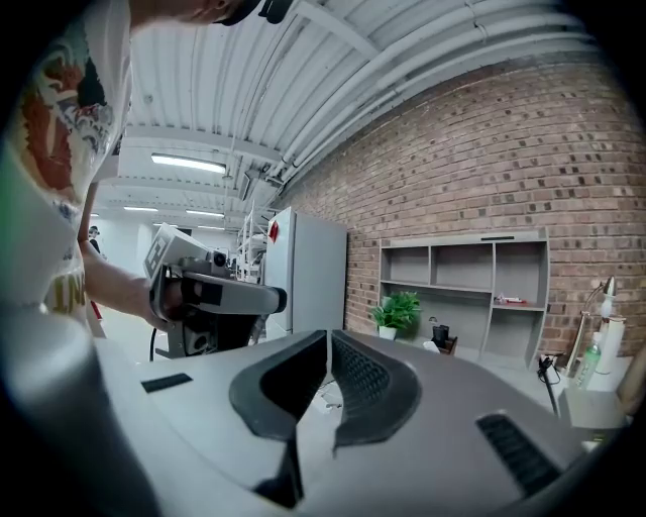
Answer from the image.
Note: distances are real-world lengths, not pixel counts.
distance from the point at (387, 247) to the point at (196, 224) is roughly 5.10 m
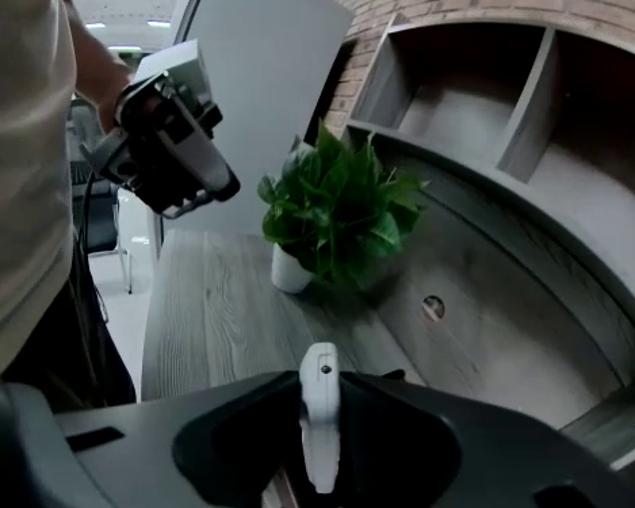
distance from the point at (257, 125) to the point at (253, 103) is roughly 0.08 m
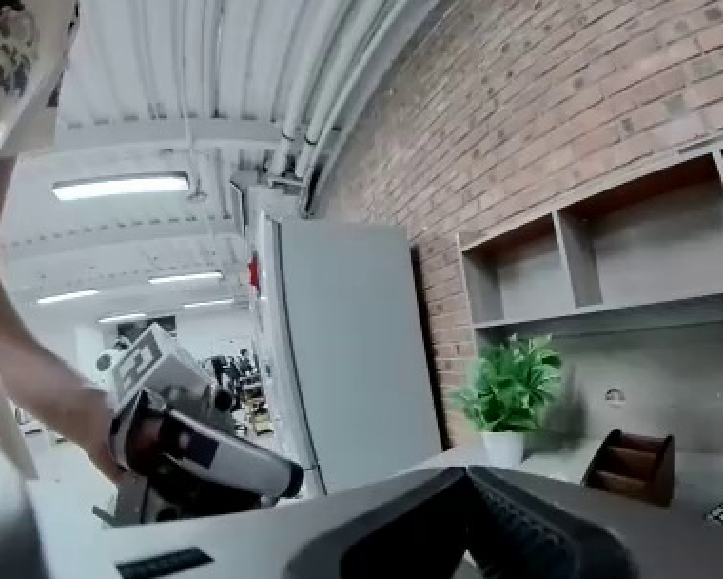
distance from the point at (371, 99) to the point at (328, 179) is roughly 1.03 m
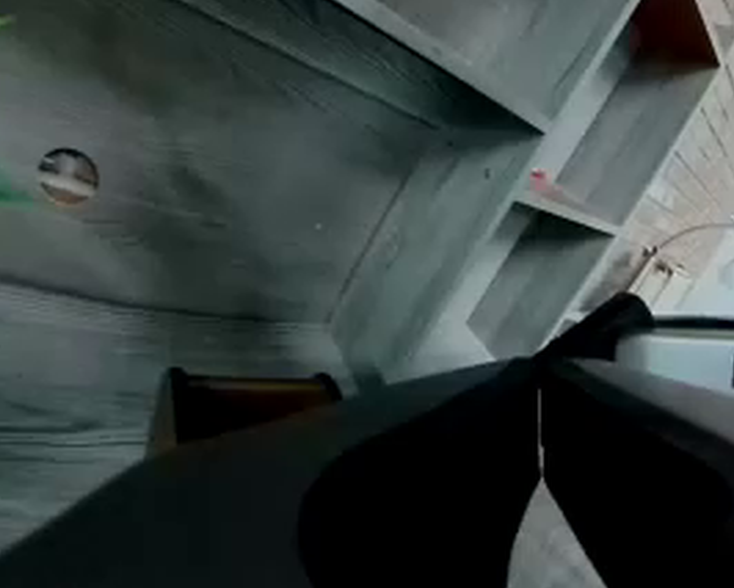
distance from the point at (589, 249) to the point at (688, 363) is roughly 0.41 m
